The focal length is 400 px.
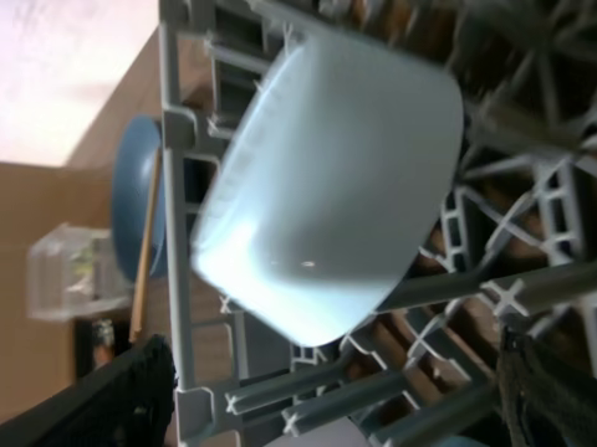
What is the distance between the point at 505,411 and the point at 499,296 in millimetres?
35

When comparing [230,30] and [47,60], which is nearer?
[230,30]

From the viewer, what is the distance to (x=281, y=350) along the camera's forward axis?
30.0 centimetres

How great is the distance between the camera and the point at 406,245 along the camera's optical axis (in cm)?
11.9

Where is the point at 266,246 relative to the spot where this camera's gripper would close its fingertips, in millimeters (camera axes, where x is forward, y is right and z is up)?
(34, -16, 27)

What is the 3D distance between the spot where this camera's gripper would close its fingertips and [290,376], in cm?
16.8

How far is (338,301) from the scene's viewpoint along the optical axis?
0.422 feet

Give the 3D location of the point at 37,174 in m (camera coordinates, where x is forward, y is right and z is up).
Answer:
(1.096, -0.676, 0.128)

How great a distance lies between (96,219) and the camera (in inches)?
32.37

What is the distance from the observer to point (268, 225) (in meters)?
0.127

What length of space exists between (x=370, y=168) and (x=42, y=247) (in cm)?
83.5

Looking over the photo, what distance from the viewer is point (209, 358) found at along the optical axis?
0.894ft

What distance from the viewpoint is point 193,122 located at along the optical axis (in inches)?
11.65

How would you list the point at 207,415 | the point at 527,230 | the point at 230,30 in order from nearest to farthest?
the point at 527,230, the point at 207,415, the point at 230,30

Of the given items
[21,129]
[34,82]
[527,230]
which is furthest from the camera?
[21,129]

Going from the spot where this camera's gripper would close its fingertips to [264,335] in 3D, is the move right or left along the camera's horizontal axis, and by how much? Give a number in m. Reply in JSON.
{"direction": "left", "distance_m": 0.031}

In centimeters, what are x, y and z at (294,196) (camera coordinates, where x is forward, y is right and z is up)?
(12.2, -0.1, 0.8)

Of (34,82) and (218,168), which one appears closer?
(218,168)

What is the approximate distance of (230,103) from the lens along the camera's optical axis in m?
0.315

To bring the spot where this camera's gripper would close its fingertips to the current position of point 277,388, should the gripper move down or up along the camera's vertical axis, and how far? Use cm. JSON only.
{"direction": "down", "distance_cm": 6.2}

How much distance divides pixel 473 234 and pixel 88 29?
0.619m

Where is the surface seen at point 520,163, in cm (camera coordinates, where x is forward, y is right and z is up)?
(18.1, 10.4, 2.8)

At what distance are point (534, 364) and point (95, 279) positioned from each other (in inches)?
23.69

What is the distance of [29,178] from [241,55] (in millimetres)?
1050

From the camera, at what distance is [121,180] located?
0.561m

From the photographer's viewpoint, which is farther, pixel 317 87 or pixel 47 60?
pixel 47 60

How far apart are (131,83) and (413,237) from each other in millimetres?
673
